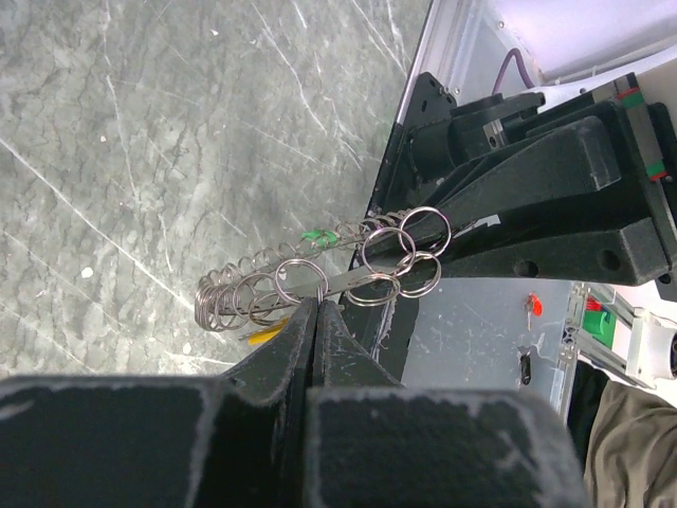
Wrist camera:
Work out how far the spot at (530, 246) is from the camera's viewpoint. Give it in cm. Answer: ~16 cm
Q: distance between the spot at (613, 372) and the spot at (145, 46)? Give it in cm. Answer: ~101 cm
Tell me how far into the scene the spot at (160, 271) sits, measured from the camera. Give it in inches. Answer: ~13 in
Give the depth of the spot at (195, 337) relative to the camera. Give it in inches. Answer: ~13 in
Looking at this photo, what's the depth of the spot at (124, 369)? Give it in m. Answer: ~0.31 m
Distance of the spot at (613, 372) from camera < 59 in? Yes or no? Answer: Yes
